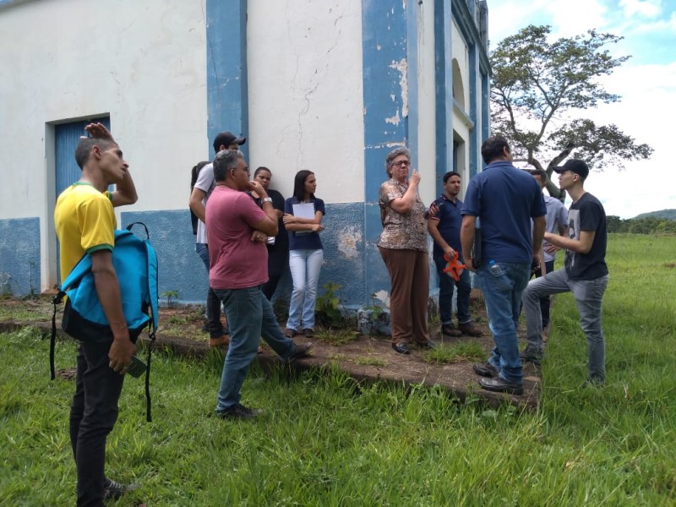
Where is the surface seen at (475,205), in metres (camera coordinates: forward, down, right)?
(3.46, -0.33, 0.94)

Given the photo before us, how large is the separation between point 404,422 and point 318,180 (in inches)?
118

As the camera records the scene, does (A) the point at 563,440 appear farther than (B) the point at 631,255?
No

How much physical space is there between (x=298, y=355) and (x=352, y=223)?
1.77 m

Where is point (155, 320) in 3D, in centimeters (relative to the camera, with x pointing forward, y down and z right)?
(240, 32, -86)

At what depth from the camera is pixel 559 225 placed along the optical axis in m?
5.17

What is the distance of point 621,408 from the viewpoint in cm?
339

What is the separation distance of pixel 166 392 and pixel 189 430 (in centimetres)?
64

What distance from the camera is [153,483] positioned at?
262 cm

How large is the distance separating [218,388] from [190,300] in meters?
2.54

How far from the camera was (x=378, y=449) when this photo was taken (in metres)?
2.81

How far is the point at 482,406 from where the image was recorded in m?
3.30

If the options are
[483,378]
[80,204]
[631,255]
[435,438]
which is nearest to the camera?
[80,204]

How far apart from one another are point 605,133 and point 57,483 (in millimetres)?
26262

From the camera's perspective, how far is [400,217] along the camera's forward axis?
4.42 m

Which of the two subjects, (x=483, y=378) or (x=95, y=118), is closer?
(x=483, y=378)

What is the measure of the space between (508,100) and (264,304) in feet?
75.9

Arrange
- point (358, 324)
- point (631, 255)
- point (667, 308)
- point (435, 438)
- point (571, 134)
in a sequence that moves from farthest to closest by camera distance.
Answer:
point (571, 134) > point (631, 255) > point (667, 308) > point (358, 324) > point (435, 438)

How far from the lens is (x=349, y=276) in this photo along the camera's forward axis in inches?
207

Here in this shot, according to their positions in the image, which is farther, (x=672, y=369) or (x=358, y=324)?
(x=358, y=324)

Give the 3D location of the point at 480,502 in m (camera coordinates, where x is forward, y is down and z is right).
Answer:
(2.31, 1.14, 0.65)

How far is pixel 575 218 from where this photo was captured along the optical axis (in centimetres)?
380

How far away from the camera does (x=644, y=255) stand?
15.7 m
